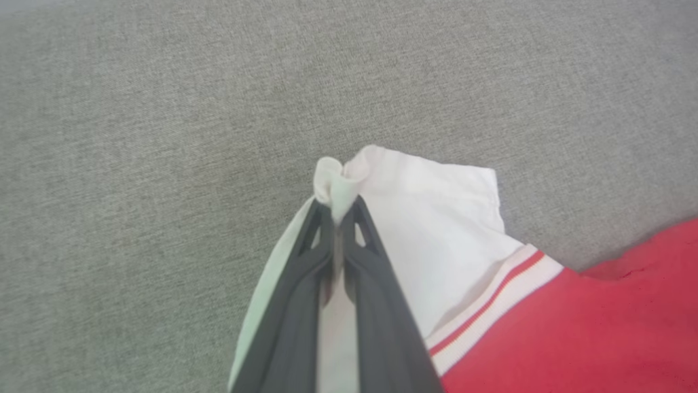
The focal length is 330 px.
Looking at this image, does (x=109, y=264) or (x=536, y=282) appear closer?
(x=109, y=264)

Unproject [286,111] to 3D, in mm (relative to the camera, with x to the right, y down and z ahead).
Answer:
(-32, -43, 167)

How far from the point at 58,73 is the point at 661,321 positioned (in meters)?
0.34

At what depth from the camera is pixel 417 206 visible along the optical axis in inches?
6.30

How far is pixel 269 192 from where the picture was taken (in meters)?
0.16

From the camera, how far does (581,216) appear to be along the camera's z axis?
0.18m

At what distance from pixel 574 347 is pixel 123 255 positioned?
0.705 ft

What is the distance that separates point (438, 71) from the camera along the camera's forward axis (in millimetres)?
183

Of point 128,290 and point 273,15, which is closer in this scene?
point 128,290

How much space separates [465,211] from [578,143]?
0.09 meters

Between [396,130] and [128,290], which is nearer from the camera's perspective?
[128,290]

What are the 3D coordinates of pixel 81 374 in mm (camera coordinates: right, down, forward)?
(-109, 73, 136)

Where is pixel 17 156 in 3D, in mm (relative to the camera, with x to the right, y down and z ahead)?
(-151, -18, 147)

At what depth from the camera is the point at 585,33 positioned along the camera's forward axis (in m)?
0.20

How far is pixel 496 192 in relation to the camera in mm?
171

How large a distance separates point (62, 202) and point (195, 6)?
11.8 cm

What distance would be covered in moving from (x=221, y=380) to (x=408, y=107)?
15.4 centimetres

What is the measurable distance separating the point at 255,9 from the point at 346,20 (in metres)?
0.05

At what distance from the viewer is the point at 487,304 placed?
15.8cm

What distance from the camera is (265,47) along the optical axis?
0.17m

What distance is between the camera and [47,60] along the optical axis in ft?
0.52
